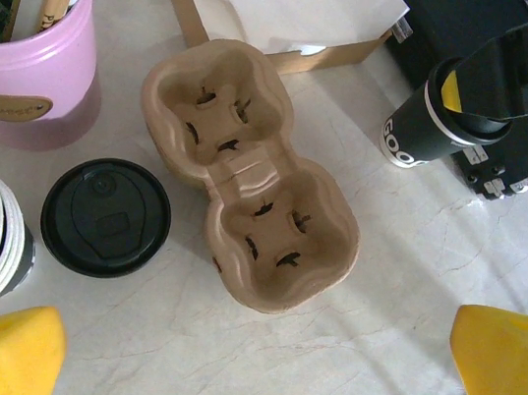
In reality, the black lid located at column 105, row 215 is 8.7 centimetres wide.
The estimated depth of the black lid located at column 105, row 215 from the camera is 26.9 centimetres.
